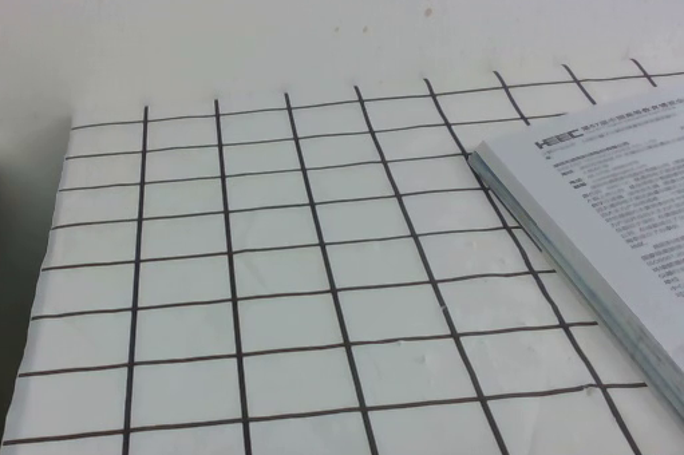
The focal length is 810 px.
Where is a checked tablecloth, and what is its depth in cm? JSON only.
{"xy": [229, 367], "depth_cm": 36.1}
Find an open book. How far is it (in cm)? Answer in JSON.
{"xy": [596, 193], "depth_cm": 42.1}
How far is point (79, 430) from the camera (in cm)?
33.5
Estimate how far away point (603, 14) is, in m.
0.549
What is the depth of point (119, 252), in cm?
43.3
